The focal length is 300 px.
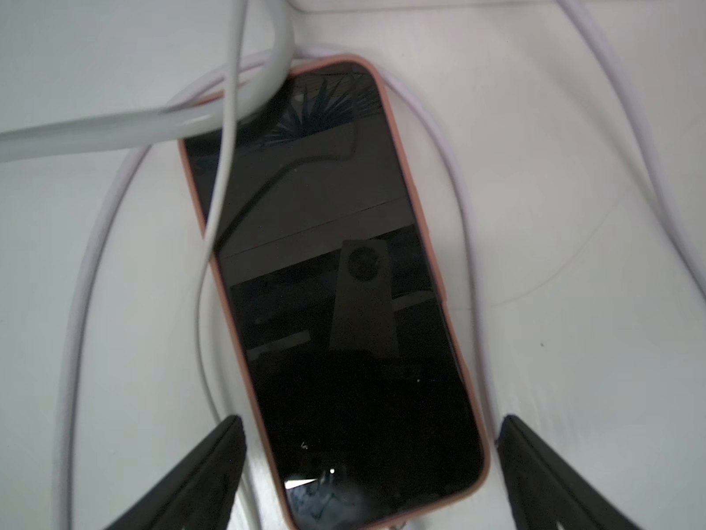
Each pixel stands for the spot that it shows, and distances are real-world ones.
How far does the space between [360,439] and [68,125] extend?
0.499ft

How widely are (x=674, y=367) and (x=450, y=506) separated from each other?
0.10 m

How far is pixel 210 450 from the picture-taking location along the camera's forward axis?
8.1cm

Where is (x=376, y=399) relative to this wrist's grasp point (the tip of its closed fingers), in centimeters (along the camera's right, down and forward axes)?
(0.2, -0.7, 0.6)

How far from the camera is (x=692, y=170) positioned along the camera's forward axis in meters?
0.11

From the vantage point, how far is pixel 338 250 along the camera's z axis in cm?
10.3

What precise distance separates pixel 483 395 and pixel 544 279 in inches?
1.88

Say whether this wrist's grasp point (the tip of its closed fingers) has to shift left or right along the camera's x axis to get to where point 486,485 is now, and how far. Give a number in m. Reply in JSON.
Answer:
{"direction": "right", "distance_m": 0.044}

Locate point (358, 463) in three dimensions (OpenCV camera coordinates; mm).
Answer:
(2, 63, 102)

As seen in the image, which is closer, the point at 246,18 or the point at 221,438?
the point at 221,438

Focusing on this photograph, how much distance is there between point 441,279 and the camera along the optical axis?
0.335ft

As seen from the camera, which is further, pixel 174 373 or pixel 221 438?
pixel 174 373

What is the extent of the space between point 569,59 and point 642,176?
52 mm

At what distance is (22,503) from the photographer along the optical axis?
11.5 cm

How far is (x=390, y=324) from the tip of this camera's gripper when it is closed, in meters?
0.03

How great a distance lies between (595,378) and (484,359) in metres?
0.04

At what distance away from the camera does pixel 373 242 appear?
10.3cm

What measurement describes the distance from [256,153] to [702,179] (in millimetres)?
173

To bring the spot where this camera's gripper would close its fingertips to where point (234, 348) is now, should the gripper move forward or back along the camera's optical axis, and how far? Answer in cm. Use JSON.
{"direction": "forward", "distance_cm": 1.9}

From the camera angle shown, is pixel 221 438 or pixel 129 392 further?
pixel 129 392

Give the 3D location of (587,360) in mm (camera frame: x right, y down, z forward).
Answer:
(91, 34, 110)

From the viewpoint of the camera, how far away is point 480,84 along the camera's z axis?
4.45 inches

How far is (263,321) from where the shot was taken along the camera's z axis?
0.340 ft

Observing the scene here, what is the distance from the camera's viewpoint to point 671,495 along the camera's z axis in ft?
0.35

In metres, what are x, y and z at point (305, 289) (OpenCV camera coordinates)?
(-0.016, 0.008, 0.103)
